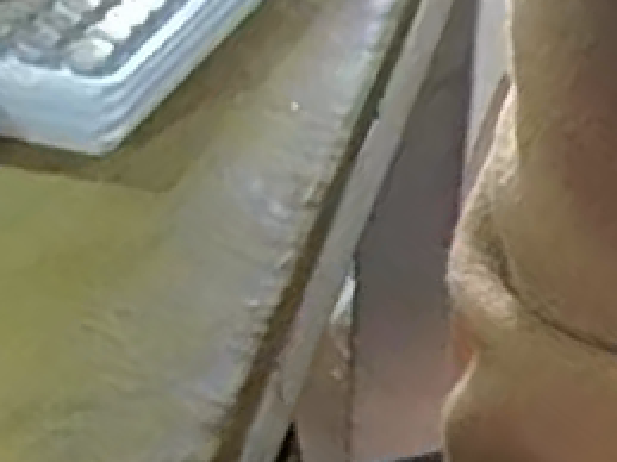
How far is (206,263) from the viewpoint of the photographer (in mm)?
319

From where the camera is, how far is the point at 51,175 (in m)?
0.345

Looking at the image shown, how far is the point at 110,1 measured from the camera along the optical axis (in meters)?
0.380

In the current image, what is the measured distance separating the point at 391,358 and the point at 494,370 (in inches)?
10.97

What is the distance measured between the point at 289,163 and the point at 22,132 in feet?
0.229

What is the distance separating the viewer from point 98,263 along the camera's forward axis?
31.8 centimetres

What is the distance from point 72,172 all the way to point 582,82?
151mm

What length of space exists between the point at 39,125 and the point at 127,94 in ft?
0.079

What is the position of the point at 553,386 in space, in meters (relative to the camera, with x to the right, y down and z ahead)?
(0.050, 0.032, 0.267)

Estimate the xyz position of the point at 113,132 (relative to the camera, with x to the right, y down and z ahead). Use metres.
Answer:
(-0.051, -0.026, 0.354)

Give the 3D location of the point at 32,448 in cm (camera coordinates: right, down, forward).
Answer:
(-5.3, 4.2, 26.1)

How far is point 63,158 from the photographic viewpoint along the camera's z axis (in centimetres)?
35.3

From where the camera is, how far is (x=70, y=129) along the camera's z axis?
35.3 cm

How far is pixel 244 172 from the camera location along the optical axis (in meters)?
0.354

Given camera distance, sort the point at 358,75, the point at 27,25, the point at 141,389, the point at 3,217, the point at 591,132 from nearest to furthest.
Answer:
the point at 591,132 → the point at 141,389 → the point at 3,217 → the point at 27,25 → the point at 358,75

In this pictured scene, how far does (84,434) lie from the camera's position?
26.4 centimetres

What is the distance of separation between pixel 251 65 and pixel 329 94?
1.11 inches

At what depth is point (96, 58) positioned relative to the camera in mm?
354

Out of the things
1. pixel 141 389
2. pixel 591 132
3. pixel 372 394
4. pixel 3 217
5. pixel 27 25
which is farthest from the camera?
pixel 372 394

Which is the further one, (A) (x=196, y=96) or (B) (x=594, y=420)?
(A) (x=196, y=96)

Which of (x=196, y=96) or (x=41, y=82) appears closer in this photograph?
(x=41, y=82)

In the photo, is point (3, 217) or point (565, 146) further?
point (3, 217)

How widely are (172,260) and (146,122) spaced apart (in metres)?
0.061
